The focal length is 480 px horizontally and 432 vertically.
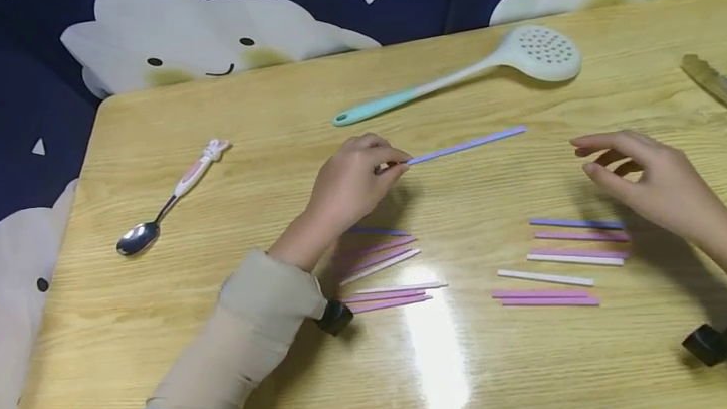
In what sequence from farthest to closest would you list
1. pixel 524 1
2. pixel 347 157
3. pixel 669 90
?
pixel 524 1 → pixel 669 90 → pixel 347 157

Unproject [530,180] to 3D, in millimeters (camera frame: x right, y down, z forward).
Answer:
(179, -28, 512)

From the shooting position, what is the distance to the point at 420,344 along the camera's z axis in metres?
0.462

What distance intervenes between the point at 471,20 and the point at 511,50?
0.097 meters

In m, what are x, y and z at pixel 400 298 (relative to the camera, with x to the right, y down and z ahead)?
(0.037, 0.103, 0.488)

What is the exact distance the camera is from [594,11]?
604 millimetres

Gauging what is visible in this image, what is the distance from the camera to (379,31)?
0.613 meters

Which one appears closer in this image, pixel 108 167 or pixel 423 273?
pixel 423 273

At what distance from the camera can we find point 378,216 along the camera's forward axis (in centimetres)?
53.0

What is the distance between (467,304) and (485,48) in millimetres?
369

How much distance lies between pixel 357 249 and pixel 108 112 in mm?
451

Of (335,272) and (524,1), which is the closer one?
(335,272)

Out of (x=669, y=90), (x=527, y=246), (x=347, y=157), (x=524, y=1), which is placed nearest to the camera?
(x=347, y=157)

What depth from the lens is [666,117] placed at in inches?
20.40

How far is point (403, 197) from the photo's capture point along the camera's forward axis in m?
0.533

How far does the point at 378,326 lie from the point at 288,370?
97 millimetres

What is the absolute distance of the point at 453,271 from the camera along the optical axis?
48.5cm

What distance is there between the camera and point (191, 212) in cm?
58.1

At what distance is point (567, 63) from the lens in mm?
551

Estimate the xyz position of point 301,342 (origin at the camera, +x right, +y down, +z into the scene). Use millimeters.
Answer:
(-60, 149, 484)

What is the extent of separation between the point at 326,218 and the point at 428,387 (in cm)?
19.5

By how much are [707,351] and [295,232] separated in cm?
33.4

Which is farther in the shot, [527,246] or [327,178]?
[527,246]
